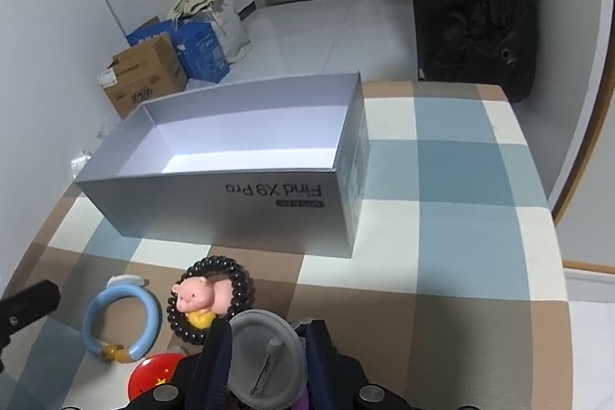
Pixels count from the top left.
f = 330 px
Is the measured width of the pink pig charm below 8.1 millimetres?
No.
In the image, is the pink pig charm up or down from the grey box seen at (217, 175)?
Down.
